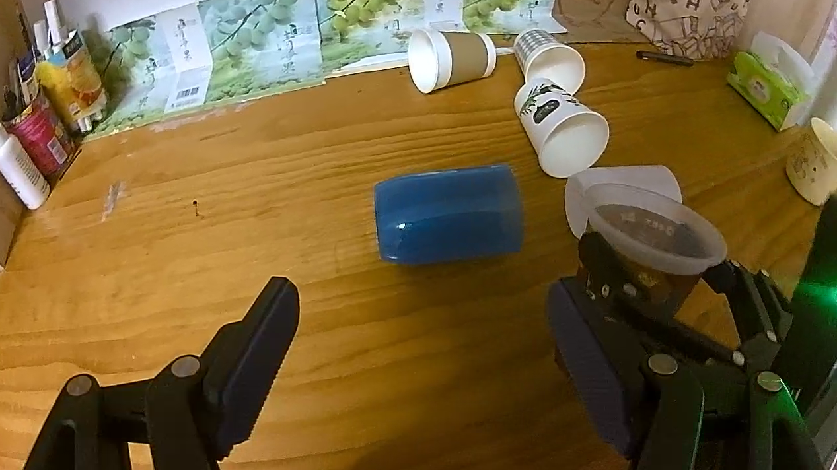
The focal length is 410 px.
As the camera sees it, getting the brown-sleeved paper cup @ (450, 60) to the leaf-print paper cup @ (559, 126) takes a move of 8.6 centimetres to the right, 7.8 centimetres down and 8.1 centimetres back.
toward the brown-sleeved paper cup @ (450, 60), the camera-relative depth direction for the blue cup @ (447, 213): farther
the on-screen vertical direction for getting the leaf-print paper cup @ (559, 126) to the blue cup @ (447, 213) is down
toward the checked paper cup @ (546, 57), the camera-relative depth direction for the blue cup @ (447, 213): farther
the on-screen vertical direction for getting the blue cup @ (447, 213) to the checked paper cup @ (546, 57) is up
